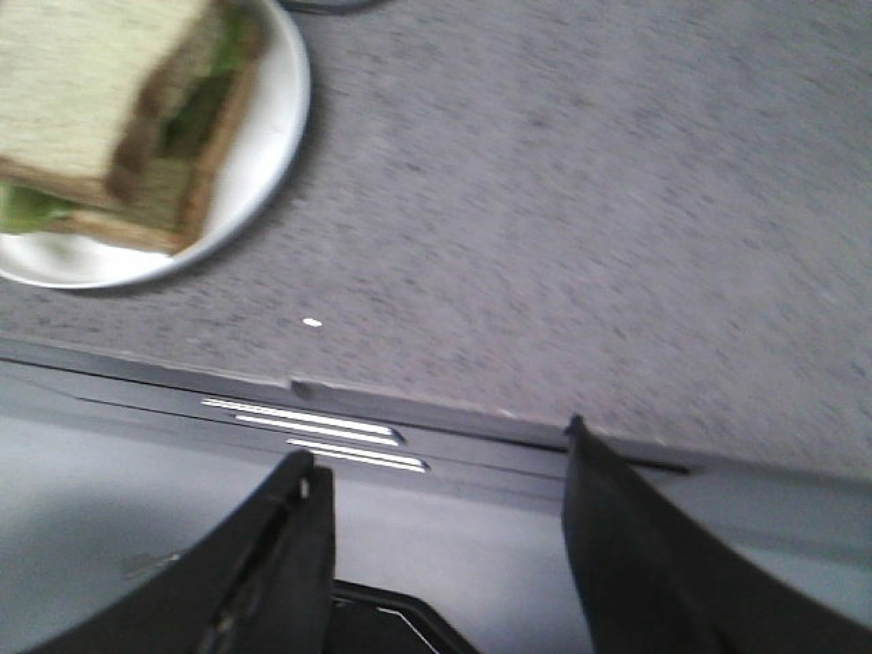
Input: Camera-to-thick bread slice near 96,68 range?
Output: About 269 mm.
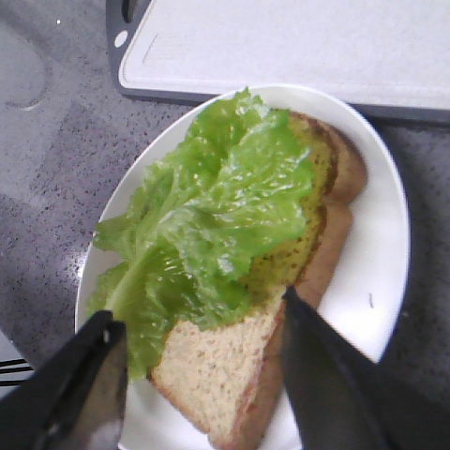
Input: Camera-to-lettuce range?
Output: About 200 mm.
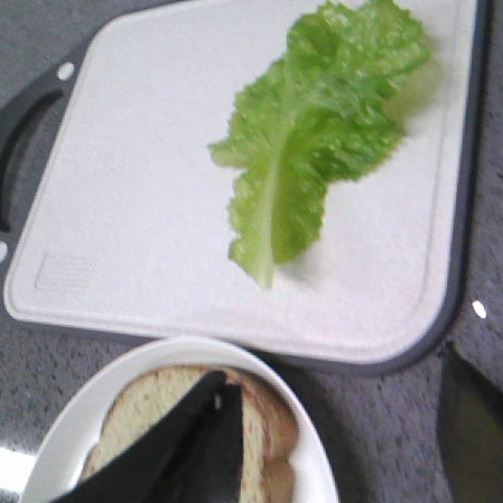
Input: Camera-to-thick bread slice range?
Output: About 259 mm.
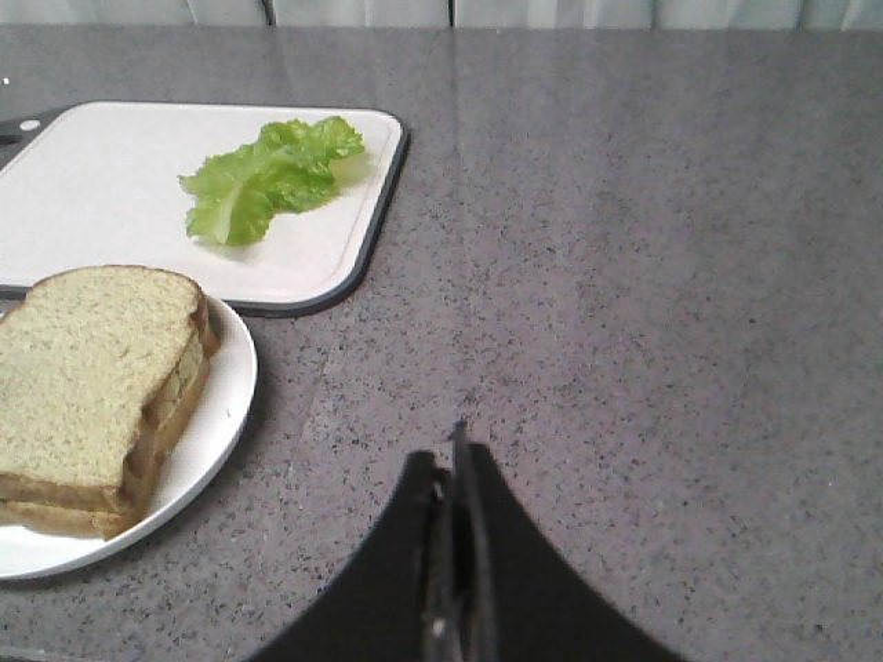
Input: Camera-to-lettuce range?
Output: About 477 mm.
